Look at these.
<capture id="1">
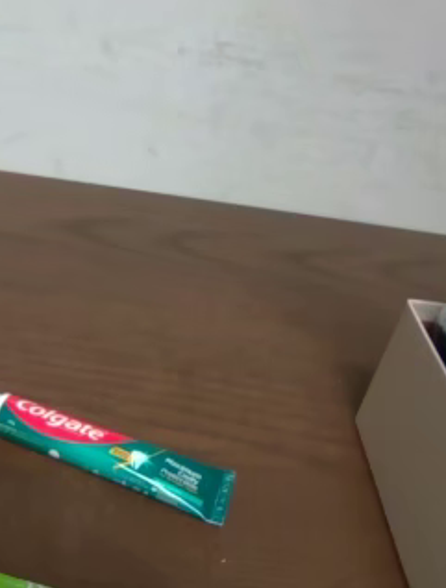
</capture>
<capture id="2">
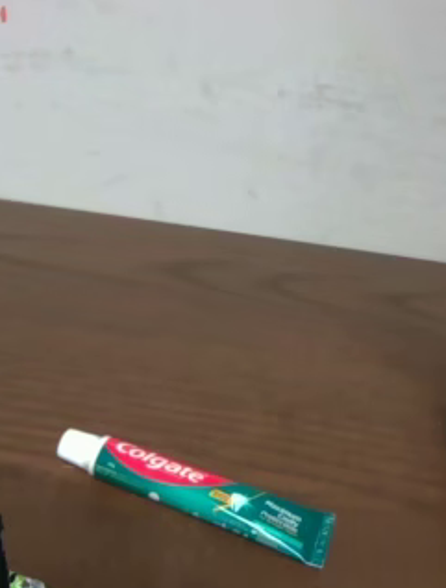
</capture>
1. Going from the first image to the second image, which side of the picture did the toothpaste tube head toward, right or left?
right
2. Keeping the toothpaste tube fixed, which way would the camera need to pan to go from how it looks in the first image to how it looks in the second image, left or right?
left
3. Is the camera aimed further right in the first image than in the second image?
yes
